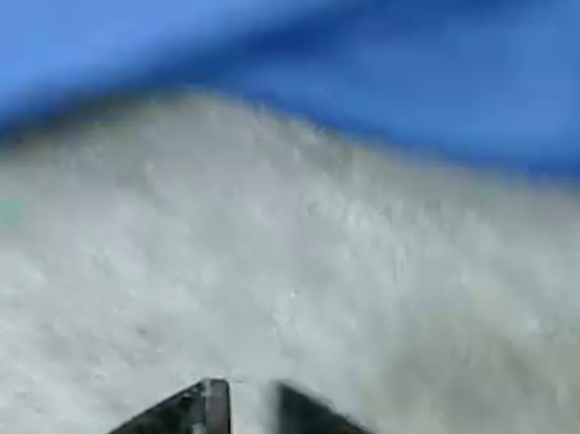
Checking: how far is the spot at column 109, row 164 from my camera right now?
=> 17.4 centimetres.
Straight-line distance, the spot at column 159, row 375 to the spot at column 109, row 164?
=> 4.9 centimetres.
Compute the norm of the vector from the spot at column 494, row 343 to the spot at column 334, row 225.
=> 4.5 centimetres.
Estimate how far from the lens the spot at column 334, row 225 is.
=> 17.9 centimetres.
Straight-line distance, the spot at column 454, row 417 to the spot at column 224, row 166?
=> 7.8 centimetres.
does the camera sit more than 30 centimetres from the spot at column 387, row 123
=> No.
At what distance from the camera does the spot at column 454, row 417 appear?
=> 18.3 centimetres.
